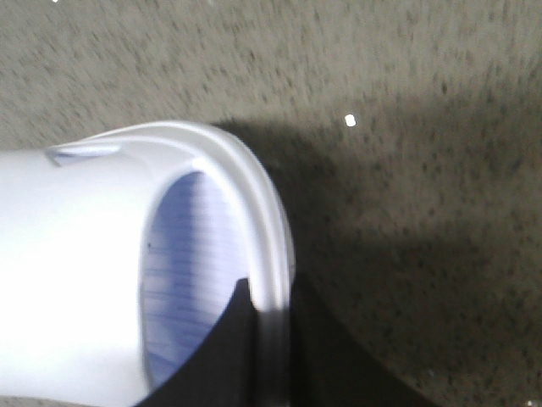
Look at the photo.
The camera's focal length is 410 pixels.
I'd like the distance from the camera to point (196,149). (in cm) Number only. 12.6
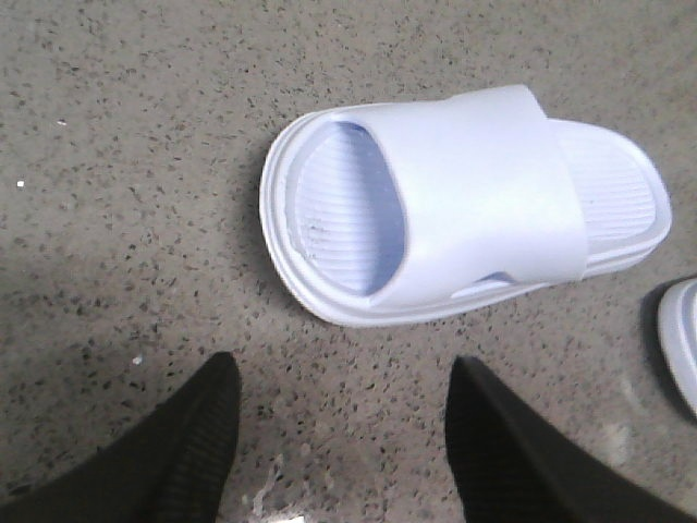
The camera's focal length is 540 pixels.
I'd like the distance from the camera to point (37,299). (in cm) Number only. 17.6
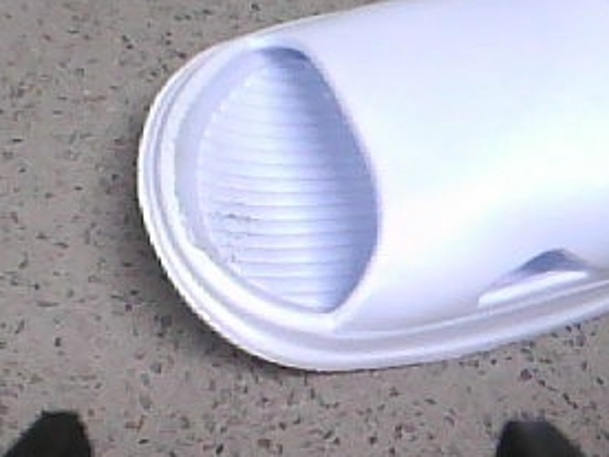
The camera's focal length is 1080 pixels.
I'd like the distance from the camera to point (113,380). (in cm) Number only. 25.1
